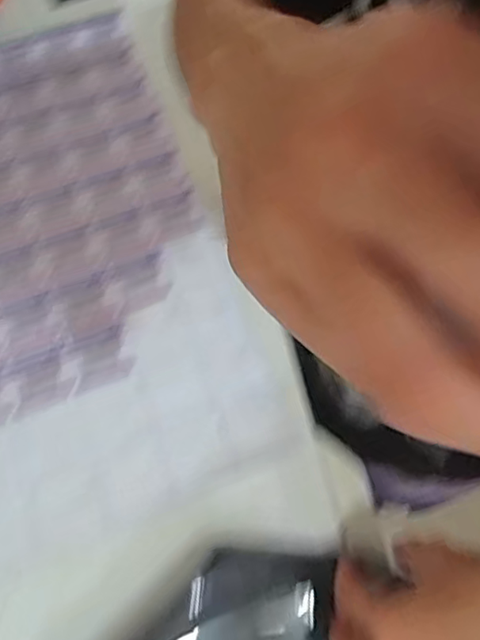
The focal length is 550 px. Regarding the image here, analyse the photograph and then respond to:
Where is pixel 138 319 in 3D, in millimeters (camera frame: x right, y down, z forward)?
(-96, -7, 514)

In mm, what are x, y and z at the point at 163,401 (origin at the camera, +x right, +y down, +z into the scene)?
(-67, 63, 494)

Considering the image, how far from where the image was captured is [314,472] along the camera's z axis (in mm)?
478

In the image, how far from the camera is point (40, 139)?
22.18 inches

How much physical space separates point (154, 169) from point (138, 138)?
0.147 ft

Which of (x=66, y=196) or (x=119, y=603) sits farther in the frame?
(x=66, y=196)

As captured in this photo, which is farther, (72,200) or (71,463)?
(72,200)

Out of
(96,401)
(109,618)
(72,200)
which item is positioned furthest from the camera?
(72,200)

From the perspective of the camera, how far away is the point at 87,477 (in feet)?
1.546

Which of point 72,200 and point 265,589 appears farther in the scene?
point 72,200

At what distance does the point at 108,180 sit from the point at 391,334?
49.2cm

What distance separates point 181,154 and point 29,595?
0.404 m

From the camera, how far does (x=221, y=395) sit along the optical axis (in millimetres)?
495

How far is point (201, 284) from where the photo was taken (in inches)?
20.59

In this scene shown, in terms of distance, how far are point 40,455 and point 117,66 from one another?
1.389 feet

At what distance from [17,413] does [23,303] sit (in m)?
0.100

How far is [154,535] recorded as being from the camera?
0.457 meters

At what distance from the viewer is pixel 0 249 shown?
524 millimetres

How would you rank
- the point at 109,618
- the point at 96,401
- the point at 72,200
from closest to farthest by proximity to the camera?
the point at 109,618
the point at 96,401
the point at 72,200

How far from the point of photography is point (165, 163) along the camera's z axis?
558 mm

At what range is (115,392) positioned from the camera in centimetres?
49.4

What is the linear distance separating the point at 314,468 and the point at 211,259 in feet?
0.660

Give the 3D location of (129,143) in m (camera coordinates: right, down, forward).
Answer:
(-0.121, -0.197, 0.565)
